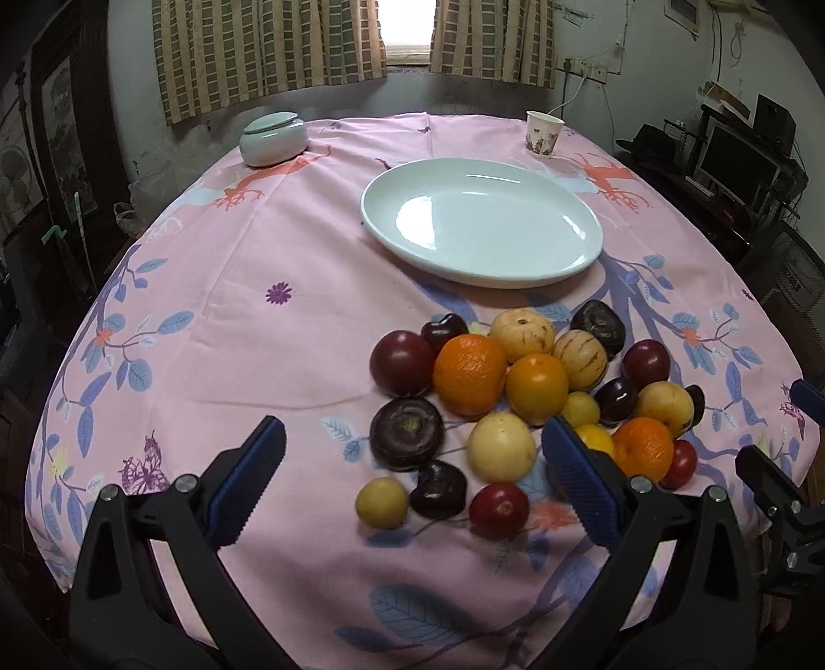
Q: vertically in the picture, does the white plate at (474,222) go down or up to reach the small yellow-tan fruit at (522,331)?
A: down
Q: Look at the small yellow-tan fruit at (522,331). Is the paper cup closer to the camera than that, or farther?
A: farther
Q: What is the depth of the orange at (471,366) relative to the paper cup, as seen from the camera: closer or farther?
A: closer
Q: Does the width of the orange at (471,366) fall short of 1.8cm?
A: Nope
